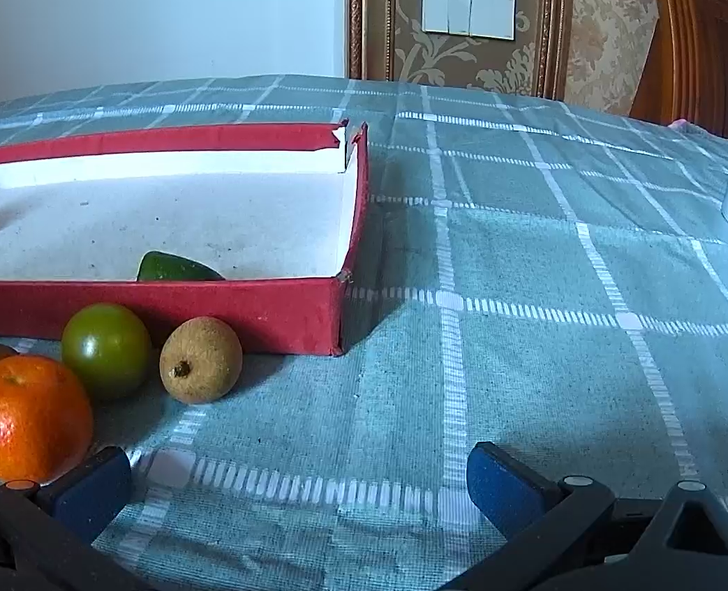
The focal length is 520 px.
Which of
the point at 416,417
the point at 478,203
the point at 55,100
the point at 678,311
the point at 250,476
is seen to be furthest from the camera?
the point at 55,100

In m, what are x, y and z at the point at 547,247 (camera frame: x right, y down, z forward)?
(0.105, -0.028, 0.284)

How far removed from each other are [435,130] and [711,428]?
0.353 metres

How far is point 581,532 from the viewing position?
0.072 metres

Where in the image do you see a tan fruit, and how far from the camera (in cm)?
(199, 360), 16.3 cm

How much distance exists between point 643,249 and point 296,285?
0.758ft

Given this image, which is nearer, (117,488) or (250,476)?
(117,488)

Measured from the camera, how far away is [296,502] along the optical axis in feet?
0.468

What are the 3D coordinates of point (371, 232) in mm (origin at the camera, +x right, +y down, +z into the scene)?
(4, -34, 281)

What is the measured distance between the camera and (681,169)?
1.476ft

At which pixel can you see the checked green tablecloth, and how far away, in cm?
(548, 316), 22.8 cm

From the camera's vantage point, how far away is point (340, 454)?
0.159m

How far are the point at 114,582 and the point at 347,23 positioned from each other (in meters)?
0.876

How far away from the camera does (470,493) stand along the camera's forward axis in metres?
0.144

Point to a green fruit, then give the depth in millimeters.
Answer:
(176, 268), 188 millimeters

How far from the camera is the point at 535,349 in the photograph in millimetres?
208

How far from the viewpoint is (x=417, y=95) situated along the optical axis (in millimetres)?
565

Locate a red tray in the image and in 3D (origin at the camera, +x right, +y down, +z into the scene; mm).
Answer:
[52,299], at (-118, 0, 174)

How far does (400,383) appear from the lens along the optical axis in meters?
0.187

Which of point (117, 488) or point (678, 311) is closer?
point (117, 488)

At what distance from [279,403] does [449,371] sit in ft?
0.213
